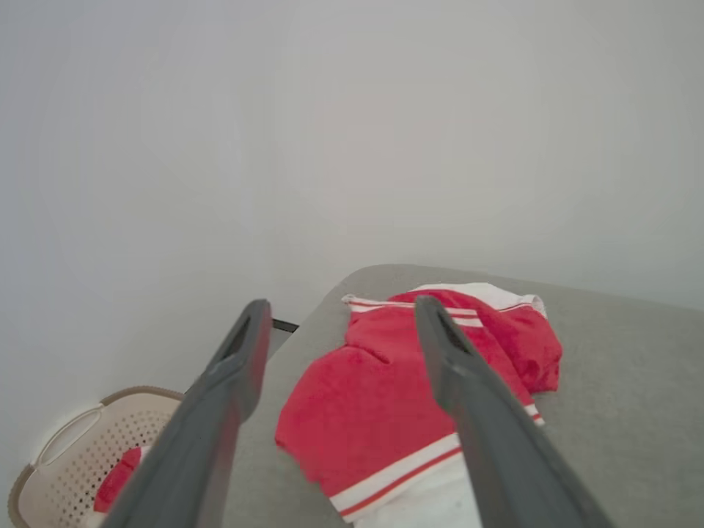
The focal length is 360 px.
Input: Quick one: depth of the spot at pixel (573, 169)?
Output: 51.1 cm.
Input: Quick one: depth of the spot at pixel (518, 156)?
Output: 53.4 cm.
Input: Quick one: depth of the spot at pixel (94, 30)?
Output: 48.4 cm.
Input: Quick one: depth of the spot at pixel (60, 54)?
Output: 45.6 cm.
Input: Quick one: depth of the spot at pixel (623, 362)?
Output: 33.4 cm.
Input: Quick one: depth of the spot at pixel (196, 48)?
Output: 63.3 cm.
